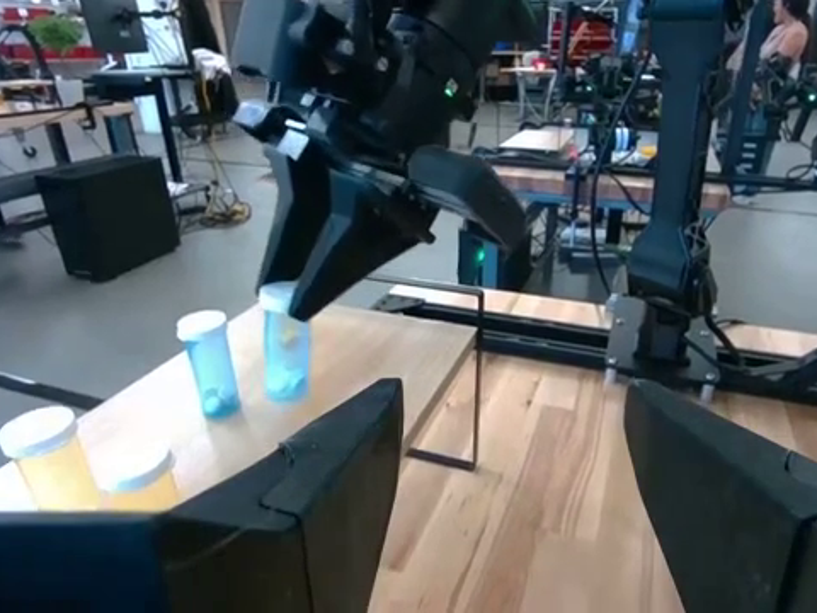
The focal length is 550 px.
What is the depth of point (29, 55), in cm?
318.7
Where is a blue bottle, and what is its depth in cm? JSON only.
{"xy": [288, 341], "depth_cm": 30.5}
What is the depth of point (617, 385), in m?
0.630
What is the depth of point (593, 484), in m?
0.490
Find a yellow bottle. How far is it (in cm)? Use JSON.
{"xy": [38, 435], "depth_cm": 22.9}
